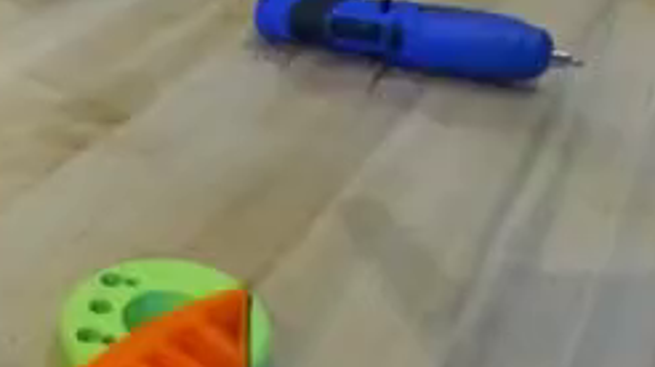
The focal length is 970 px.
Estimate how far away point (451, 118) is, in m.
0.635
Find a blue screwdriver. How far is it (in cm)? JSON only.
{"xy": [451, 41], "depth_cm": 65.3}
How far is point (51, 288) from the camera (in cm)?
44.8
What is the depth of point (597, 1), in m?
0.844
